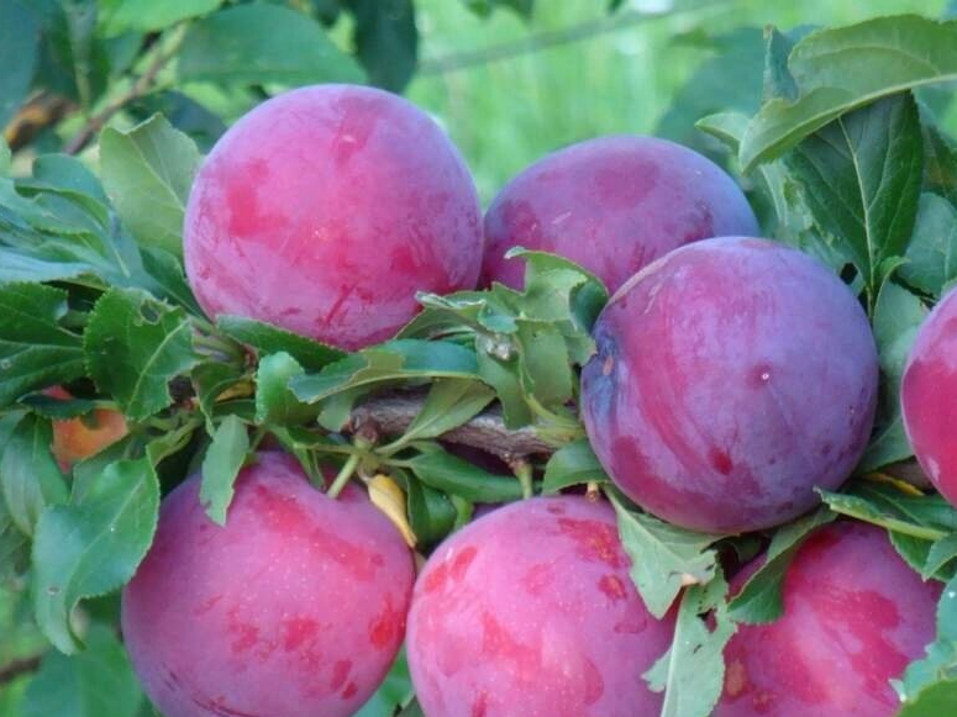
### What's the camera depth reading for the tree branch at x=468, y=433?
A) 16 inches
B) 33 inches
A

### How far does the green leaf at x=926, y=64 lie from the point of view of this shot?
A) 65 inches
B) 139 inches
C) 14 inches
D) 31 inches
C

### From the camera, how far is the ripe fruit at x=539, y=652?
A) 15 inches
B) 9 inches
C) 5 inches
A

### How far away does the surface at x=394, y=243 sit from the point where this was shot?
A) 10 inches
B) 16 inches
B

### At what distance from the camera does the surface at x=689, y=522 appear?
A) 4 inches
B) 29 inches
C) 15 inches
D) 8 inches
C

